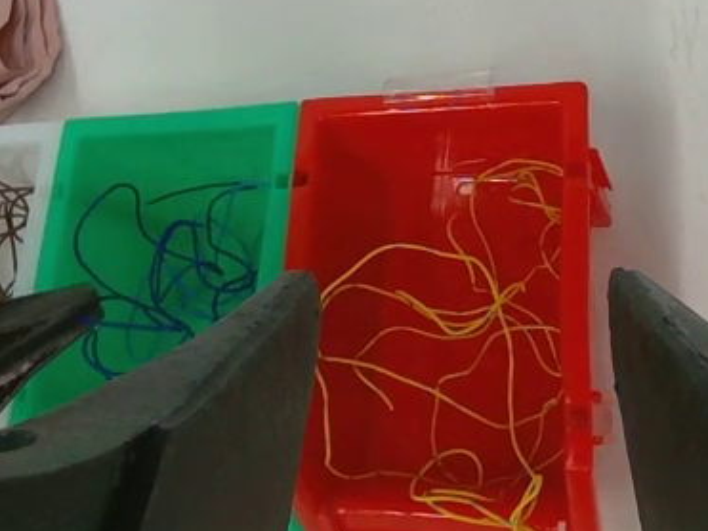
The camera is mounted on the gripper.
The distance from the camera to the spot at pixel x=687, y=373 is 92 mm.
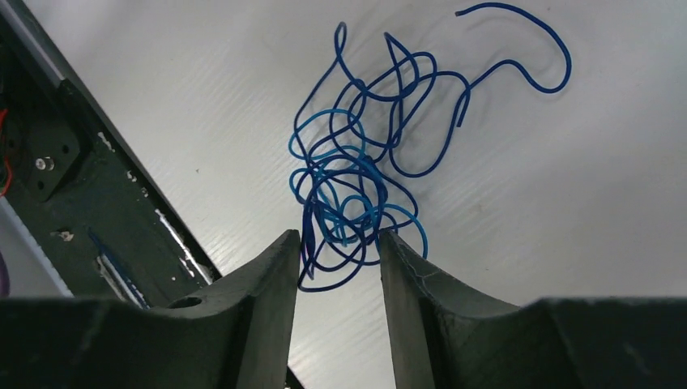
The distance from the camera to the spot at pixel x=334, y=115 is 186 mm.
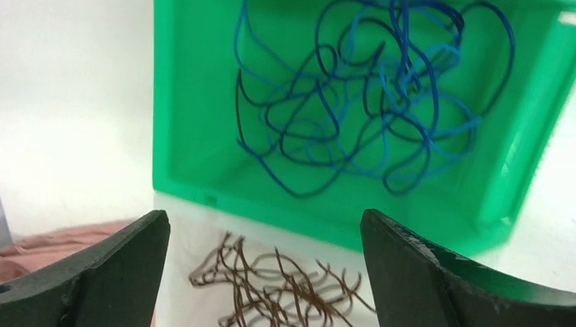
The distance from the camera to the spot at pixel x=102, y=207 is 319 mm.
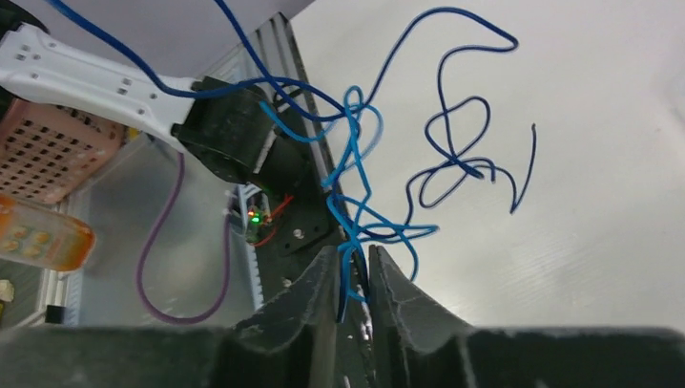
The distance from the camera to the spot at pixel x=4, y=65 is 390 mm.
